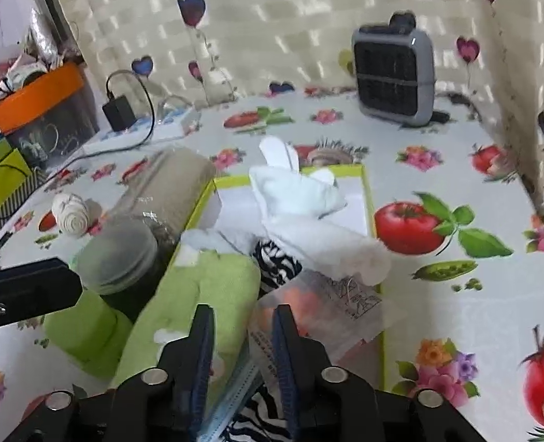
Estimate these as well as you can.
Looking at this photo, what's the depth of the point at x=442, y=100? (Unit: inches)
Roughly 17.5 in from the viewpoint.
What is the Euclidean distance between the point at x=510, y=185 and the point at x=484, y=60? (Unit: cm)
~30.3 cm
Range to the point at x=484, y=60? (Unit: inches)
Around 15.9 in.
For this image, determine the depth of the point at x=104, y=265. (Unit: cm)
Somewhere near 21.4 cm.
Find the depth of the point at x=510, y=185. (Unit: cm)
About 26.0 cm from the camera.
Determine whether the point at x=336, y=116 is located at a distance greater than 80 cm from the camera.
no
